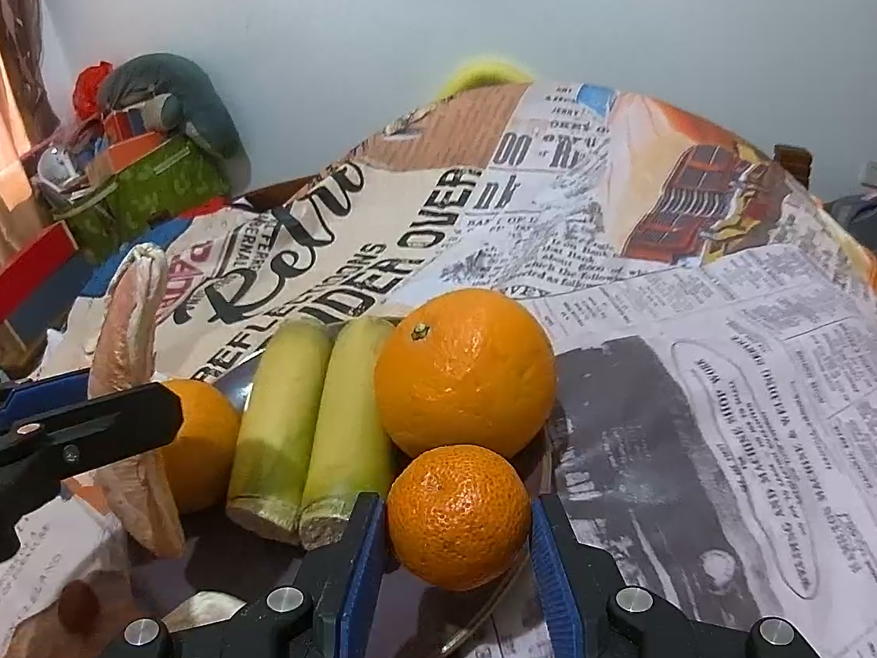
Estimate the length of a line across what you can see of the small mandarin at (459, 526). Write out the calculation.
Real size ≈ 3.6 cm
Edges: (459, 445), (459, 591)
Size in the image = 591 - 445 = 146 px
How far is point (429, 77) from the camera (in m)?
1.202
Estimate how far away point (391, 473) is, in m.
0.174
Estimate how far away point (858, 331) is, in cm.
20.0
